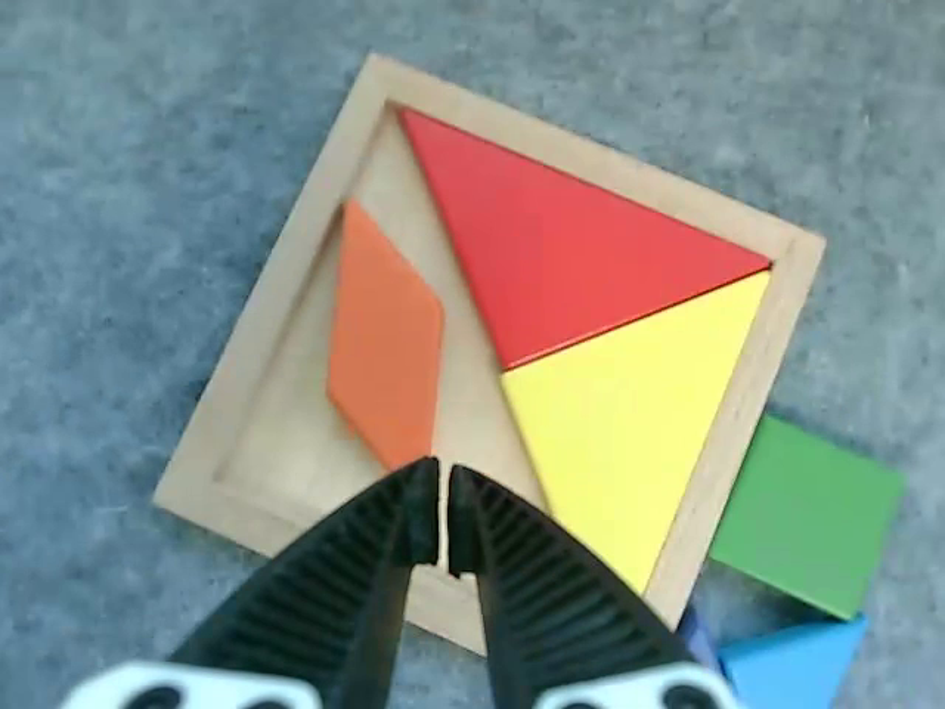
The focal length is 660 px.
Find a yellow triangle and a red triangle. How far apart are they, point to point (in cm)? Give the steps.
Yellow triangle: pixel (614, 409), depth ≈ 15.5 cm
Red triangle: pixel (566, 259), depth ≈ 15.8 cm
Difference across the image ≈ 3.7 cm
Depth difference = 15.8 − 15.5 = 0.3 cm
Straight-line distance = √(difference across the image² + depth difference²) = √(3.7² + 0.3²) = 3.7 cm
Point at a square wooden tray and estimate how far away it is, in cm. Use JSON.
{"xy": [267, 458], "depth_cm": 16.0}
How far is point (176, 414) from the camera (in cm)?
16.4
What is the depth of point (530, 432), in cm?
15.4
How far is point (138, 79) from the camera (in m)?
0.17
